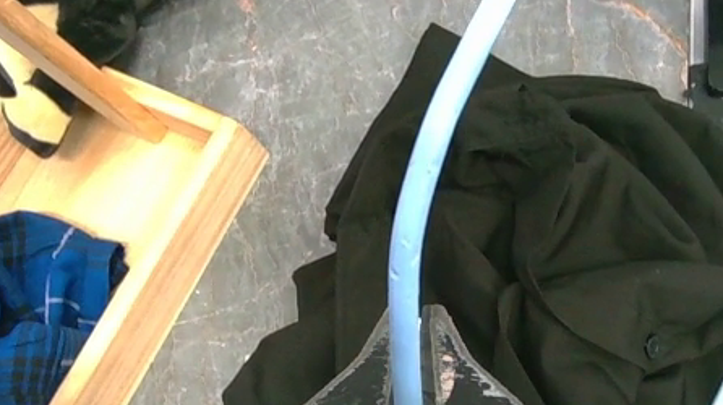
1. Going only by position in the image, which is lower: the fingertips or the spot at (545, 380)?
the spot at (545, 380)
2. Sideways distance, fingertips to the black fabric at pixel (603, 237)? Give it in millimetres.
right 104 mm
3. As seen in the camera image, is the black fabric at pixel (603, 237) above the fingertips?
yes
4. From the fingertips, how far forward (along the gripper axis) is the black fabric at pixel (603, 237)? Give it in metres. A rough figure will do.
0.14 m
